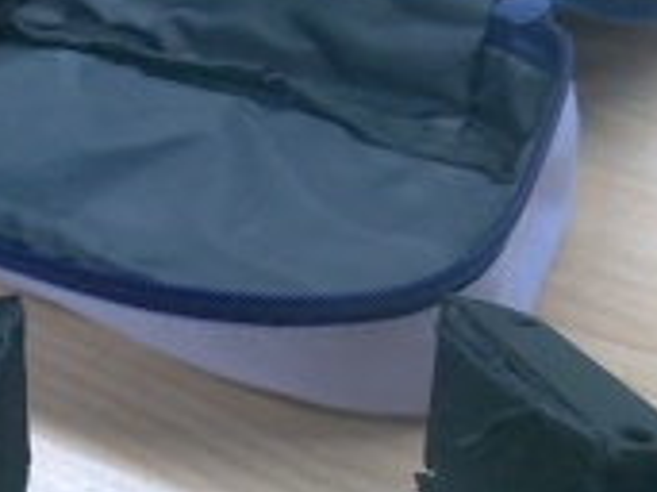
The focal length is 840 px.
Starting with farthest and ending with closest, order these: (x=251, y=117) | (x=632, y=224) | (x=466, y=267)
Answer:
1. (x=251, y=117)
2. (x=632, y=224)
3. (x=466, y=267)

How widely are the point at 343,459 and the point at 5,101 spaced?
0.165 metres

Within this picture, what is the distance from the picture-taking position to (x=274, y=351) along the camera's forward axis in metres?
0.165

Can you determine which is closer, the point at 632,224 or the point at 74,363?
the point at 74,363

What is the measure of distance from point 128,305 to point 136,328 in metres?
0.018

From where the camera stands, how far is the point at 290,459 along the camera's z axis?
175mm

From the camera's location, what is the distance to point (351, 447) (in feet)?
0.581

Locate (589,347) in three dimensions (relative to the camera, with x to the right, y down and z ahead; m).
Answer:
(0.056, 0.023, 0.197)

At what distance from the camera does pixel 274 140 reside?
0.800ft

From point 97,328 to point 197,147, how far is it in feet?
0.217

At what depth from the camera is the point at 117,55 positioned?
27.3 centimetres

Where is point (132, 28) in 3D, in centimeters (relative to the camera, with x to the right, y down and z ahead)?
(-6.7, -7.4, 28.3)

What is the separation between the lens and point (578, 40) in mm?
287

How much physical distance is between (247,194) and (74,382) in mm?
69

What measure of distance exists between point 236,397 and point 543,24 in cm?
11.7

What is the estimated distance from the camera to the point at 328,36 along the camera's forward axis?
25.6 centimetres

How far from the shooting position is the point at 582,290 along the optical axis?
8.24 inches

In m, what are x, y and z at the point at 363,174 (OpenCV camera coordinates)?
(0.008, -0.019, 0.231)

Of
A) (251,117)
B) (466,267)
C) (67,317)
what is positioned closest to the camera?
(466,267)

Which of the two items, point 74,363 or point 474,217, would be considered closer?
point 74,363

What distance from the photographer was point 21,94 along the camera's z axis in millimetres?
263

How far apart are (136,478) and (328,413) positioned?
44mm

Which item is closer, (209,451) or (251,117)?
(209,451)
